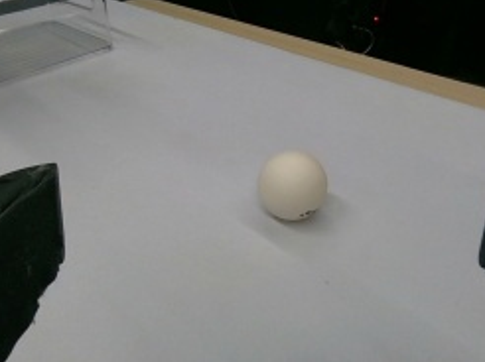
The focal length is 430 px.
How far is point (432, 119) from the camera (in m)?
0.35
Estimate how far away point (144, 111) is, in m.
0.37
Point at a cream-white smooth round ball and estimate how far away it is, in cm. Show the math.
Pixel: (294, 178)
Edges: (292, 150), (292, 219)
Size in the image = 219 - 150 = 69 px
Real size: about 3.8 cm
Depth = focal length * real size / size in the image = 430 * 3.8 / 69 = 23.7 cm
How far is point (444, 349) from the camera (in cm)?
18.3
